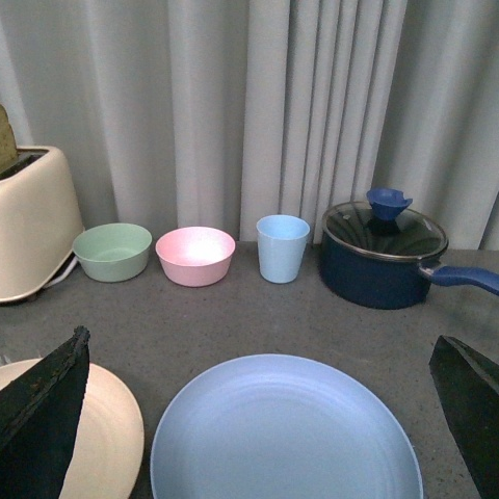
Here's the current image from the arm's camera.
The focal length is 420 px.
In this image, the matte light blue round plate at (x=277, y=426) sits on the gripper's right.
The distance from the fingertips to the cream plate at (x=103, y=470) is 12.1in.
In the gripper's frame, the matte light blue round plate at (x=277, y=426) sits relative to its pointing line, up or down, at 10.4in down.
The forward distance from the fingertips along the gripper's pointing direction to the matte light blue round plate at (x=277, y=426) is 7.0in.
